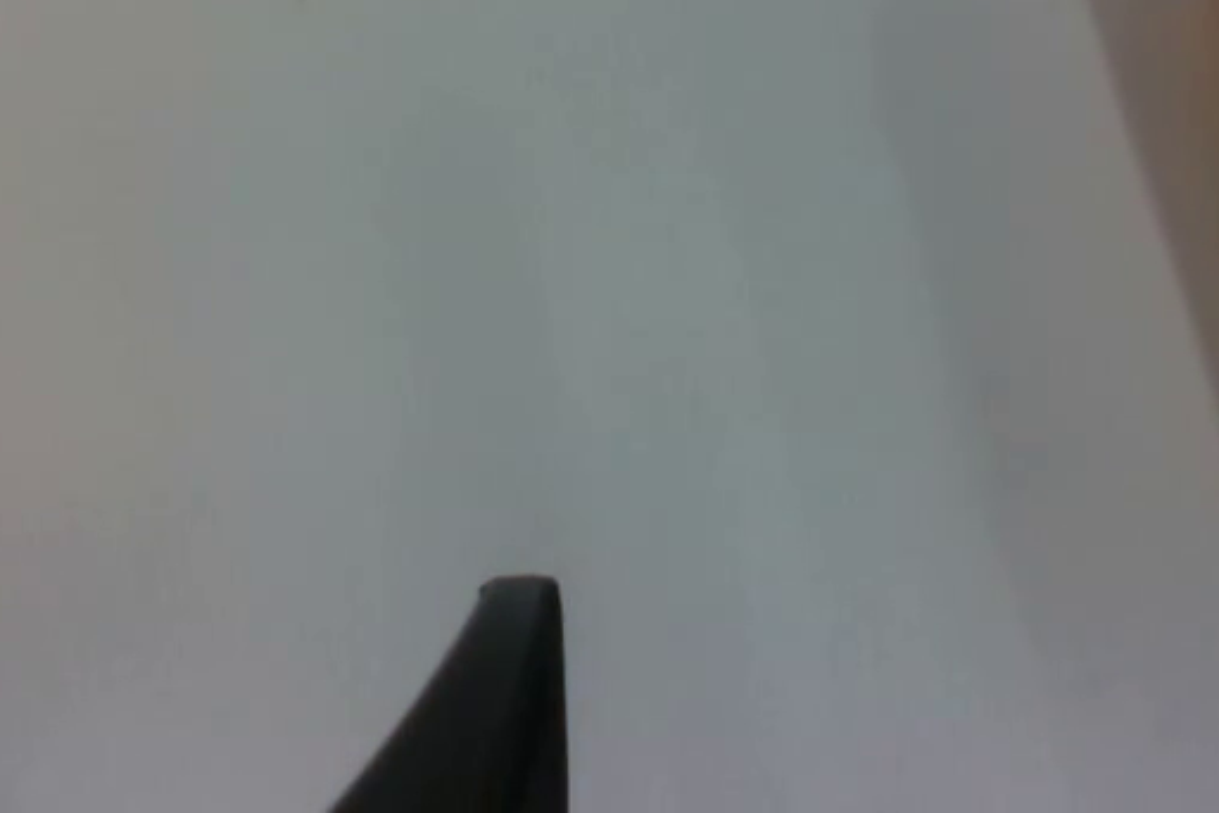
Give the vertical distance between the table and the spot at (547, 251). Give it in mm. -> 0 mm.
